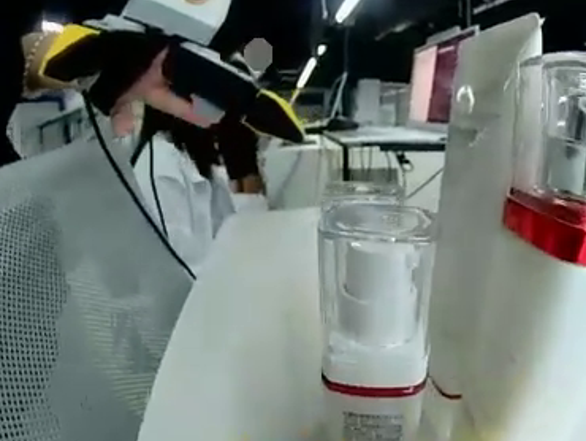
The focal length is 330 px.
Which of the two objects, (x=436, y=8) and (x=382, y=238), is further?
(x=436, y=8)

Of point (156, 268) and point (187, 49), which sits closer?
point (187, 49)

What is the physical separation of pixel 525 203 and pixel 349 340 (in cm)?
5.7

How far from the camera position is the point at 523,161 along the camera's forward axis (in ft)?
0.255

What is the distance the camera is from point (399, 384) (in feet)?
0.240

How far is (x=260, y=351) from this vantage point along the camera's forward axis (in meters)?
0.220

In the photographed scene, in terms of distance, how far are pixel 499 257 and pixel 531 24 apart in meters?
0.075

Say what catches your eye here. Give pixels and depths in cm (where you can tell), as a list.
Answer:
- small clear-capped spray bottle [374,356]
- red-banded pump bottle [577,237]: 5.2 cm

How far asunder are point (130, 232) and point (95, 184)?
0.058 m

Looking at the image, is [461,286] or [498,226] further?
[461,286]

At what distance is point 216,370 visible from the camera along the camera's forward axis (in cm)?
20.4

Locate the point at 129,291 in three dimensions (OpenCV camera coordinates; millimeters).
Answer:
(-144, 52, 261)

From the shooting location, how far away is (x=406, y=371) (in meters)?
0.073

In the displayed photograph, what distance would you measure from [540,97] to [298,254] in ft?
1.094

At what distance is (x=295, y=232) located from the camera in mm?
472

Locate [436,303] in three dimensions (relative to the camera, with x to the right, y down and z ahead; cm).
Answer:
(6.1, 3.5, 13.1)

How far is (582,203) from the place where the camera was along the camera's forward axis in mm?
55

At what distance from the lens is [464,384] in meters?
0.098
